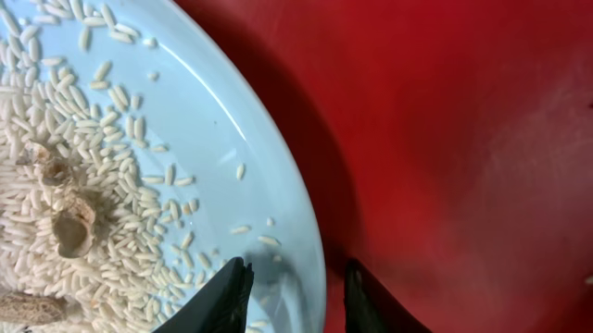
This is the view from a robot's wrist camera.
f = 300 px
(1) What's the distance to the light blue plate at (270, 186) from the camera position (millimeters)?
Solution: 89 millimeters
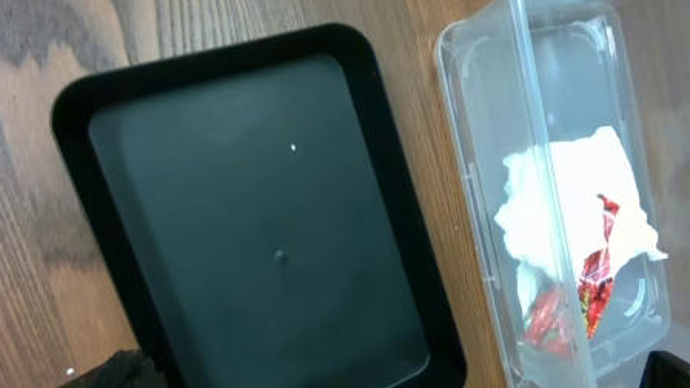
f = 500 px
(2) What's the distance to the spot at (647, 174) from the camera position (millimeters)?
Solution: 425 millimeters
